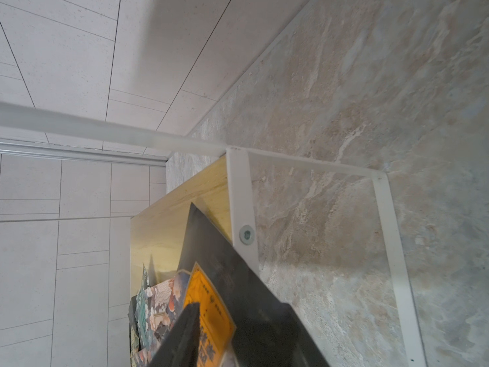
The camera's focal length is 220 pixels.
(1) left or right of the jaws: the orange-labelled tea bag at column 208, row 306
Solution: Going by the photo, left.
